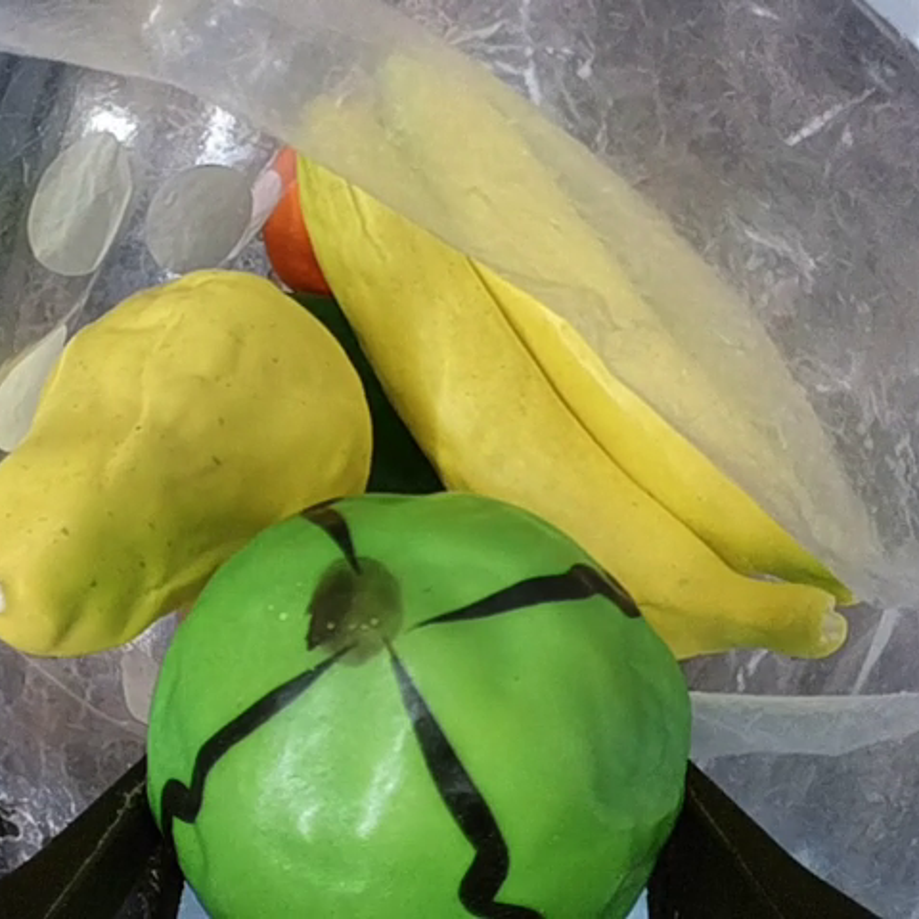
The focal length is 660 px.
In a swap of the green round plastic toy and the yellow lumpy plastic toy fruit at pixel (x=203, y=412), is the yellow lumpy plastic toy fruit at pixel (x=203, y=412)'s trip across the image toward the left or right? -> Right.
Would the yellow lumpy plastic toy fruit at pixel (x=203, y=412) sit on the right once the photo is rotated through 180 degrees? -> Yes.
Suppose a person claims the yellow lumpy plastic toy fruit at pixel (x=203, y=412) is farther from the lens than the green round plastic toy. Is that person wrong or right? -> Right.
